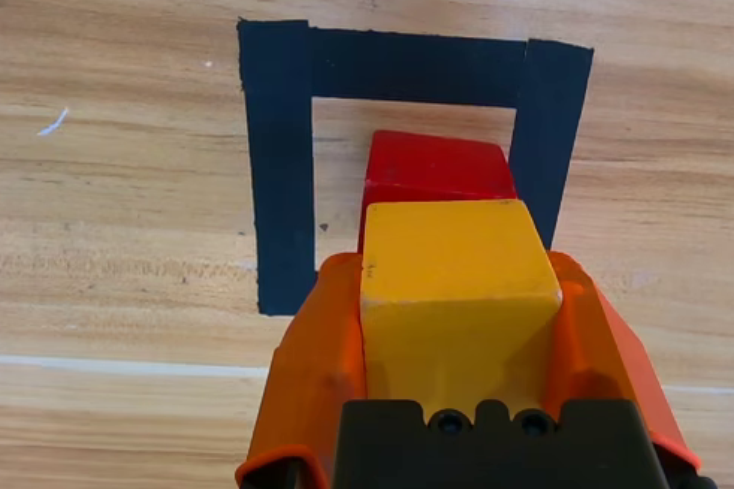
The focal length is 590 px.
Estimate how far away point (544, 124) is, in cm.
18.2
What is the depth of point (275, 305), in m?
0.21
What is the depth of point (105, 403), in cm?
23.7
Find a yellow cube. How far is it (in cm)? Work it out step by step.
Location: (461, 296)
Endpoints: (360, 310), (559, 306)
Size in the image = √((559 − 360)² + (310 − 306)²) = 199 px
Real size ≈ 3.9 cm
Distance from the camera = focal length × real size ÷ size in the image = 590 × 3.9 ÷ 199 = 11.6 cm
